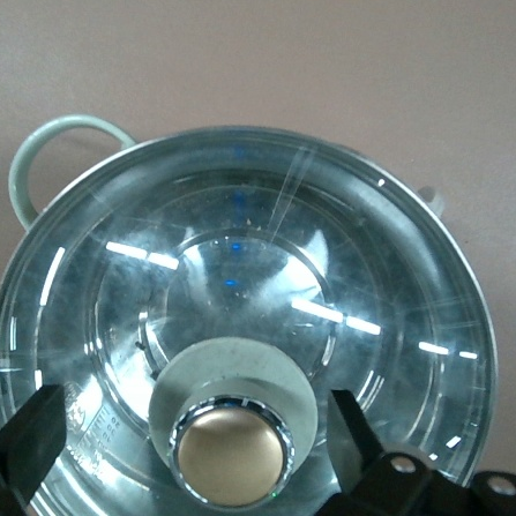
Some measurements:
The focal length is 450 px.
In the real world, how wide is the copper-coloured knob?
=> 3.6 cm
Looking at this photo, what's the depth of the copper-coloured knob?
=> 15.0 cm
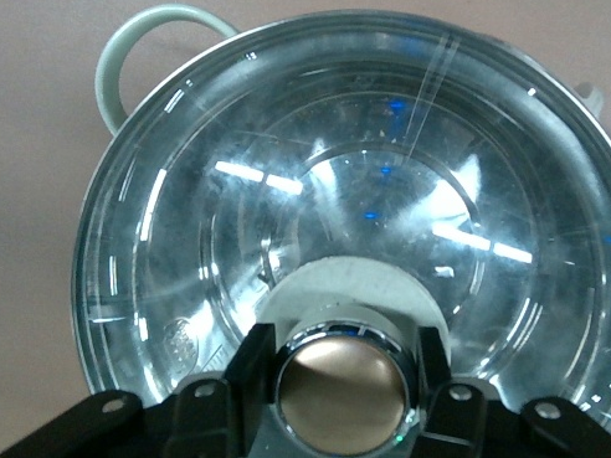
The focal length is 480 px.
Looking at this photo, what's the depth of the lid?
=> 21.1 cm
